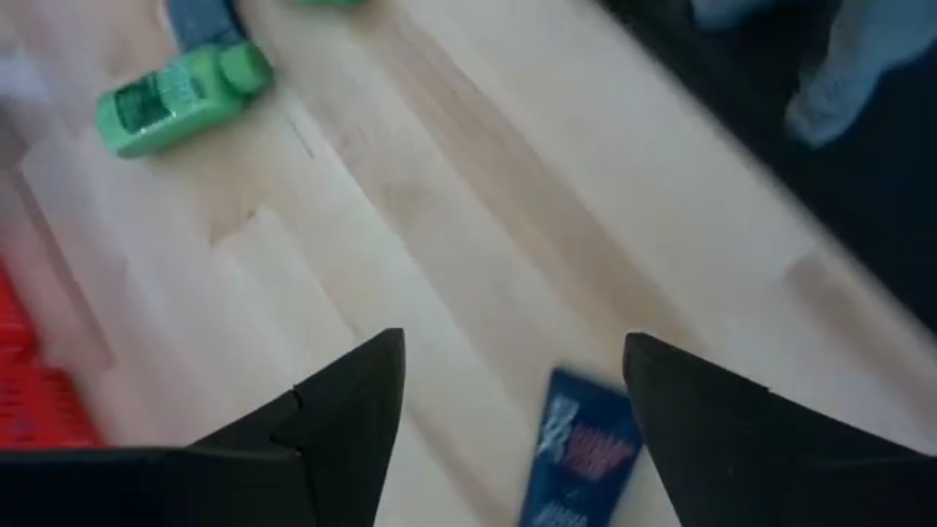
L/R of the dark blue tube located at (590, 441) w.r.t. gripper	right
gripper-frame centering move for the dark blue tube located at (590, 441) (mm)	37 to the right; 76 down
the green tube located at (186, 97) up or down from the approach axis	up
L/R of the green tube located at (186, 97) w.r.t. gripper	left
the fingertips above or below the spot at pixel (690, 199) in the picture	below
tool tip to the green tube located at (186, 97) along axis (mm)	160
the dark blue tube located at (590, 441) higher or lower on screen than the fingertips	lower
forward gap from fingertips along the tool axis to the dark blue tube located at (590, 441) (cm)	6
